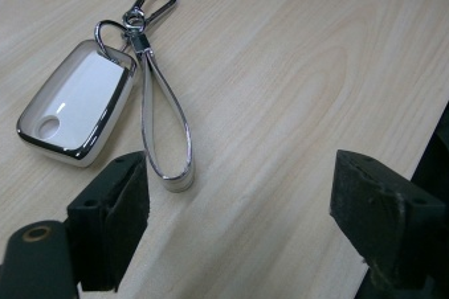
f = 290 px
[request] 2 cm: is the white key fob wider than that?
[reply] Yep.
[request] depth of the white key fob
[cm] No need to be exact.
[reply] 14
